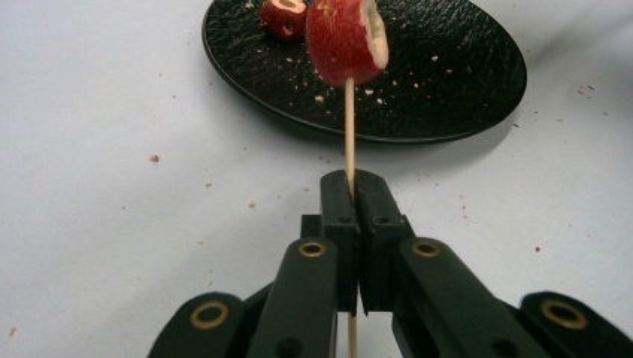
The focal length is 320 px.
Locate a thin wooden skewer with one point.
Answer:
(348,127)

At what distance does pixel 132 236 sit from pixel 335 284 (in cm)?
11.1

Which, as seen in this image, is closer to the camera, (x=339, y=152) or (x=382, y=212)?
(x=382, y=212)

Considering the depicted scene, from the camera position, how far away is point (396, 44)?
0.23m

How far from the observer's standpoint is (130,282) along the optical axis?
0.12 meters

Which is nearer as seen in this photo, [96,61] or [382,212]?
[382,212]

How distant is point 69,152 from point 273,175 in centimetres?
10.1

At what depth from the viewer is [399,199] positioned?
0.523 feet

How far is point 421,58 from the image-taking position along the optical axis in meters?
0.22

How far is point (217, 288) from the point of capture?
0.12 m

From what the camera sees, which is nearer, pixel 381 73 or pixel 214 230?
pixel 214 230

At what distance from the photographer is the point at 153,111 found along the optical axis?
0.592 feet

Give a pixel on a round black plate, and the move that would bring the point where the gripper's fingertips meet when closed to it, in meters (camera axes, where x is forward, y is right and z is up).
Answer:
(448, 96), offset (0.081, 0.069, 0.056)

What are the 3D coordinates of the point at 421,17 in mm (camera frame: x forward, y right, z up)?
(252, 83, 127)

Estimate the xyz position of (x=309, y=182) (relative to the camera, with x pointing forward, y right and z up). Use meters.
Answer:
(0.161, -0.003, -0.002)

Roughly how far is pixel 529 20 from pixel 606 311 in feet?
0.89

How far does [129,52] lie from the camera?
211mm

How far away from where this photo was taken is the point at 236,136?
0.17 meters

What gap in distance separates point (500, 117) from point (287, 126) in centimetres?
11.5
